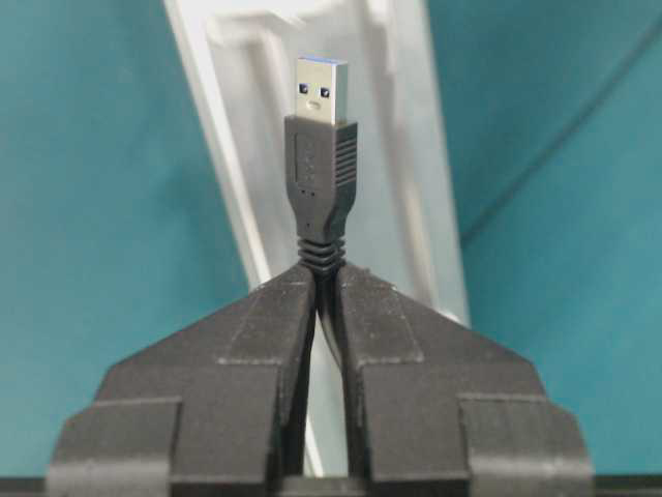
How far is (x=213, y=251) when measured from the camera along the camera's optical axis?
0.671ft

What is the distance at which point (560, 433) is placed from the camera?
0.079 m

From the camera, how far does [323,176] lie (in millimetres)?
127

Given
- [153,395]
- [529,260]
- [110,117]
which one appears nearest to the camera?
[153,395]

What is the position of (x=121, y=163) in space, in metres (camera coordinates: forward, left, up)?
(0.187, 0.057, 0.027)

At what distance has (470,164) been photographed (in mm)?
226

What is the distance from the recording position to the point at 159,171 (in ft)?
0.626

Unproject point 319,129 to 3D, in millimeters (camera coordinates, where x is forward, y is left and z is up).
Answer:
(122, 1, 23)

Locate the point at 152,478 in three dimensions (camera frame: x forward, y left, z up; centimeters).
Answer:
(7.9, 2.1, -2.6)

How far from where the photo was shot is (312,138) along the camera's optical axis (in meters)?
0.124

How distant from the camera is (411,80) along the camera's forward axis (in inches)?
7.04

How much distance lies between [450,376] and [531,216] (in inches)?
6.60

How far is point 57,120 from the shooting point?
0.582 feet

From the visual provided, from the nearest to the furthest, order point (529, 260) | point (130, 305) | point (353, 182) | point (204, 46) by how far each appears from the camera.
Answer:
point (353, 182)
point (204, 46)
point (130, 305)
point (529, 260)

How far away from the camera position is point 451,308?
0.213 m

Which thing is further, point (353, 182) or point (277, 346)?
point (353, 182)

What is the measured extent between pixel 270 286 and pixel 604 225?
0.171 m

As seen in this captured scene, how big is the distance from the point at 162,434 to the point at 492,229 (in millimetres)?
181

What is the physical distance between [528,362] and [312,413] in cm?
13.0

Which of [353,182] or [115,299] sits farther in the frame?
[115,299]

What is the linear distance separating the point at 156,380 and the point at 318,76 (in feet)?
0.195

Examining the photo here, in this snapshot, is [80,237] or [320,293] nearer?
[320,293]
